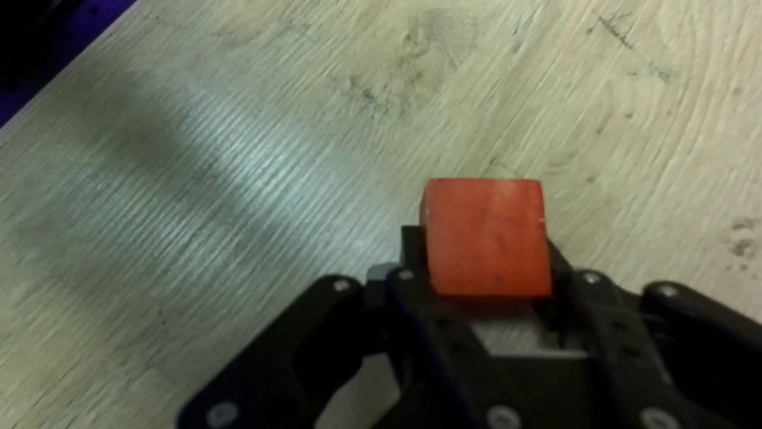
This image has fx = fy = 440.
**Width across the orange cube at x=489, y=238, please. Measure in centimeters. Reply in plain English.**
Width-wise, the orange cube at x=489, y=238 comes in at 3.9 cm.

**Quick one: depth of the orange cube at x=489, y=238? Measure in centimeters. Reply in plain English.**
Measured from the camera, the orange cube at x=489, y=238 is 14.1 cm away.

